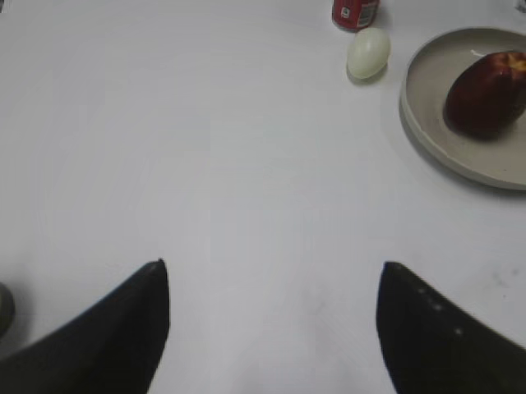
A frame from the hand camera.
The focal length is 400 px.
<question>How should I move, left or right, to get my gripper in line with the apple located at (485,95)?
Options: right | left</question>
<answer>right</answer>
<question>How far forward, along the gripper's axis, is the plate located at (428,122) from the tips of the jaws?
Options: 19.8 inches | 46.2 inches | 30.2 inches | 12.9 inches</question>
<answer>12.9 inches</answer>
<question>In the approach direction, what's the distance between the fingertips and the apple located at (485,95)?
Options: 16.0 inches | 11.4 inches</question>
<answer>11.4 inches</answer>
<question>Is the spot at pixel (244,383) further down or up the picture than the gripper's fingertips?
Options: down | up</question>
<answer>down</answer>
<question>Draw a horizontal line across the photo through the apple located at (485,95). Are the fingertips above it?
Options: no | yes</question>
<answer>no</answer>
